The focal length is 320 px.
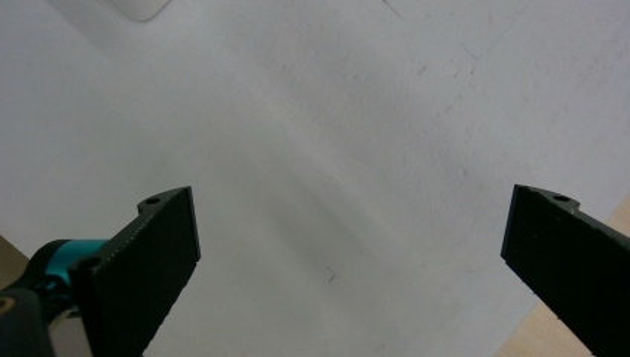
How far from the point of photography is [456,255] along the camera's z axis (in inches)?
7.24

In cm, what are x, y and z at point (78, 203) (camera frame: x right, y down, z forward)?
(-12.7, 1.3, 17.2)

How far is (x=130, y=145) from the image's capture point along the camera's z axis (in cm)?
17.5

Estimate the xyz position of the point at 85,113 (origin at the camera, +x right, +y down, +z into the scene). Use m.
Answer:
(-0.124, -0.035, 0.174)

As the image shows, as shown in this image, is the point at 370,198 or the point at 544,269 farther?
the point at 370,198

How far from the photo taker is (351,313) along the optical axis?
0.589 feet

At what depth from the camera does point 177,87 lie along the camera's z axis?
177 mm

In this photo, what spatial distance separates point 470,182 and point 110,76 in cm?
20.9

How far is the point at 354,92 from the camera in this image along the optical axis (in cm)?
18.3

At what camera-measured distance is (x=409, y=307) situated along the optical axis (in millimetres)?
182

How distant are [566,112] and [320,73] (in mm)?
148

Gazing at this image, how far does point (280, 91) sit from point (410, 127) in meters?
0.08

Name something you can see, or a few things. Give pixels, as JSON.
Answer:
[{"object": "power strip", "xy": [137, 6]}]

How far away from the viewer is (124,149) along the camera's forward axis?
0.17 m

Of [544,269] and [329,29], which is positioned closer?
[544,269]

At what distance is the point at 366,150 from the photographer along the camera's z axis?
7.17 inches

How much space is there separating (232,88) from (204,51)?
26 mm
